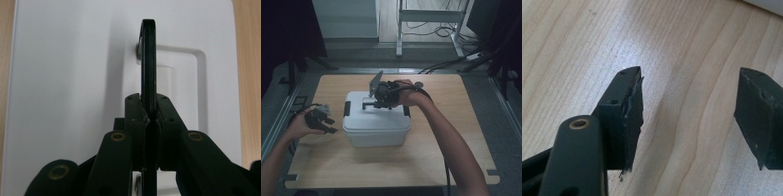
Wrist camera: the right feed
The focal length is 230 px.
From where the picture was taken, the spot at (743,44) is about 14.6 cm away.
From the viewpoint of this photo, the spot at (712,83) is 14.4 cm away.
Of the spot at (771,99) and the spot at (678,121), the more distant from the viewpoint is the spot at (678,121).
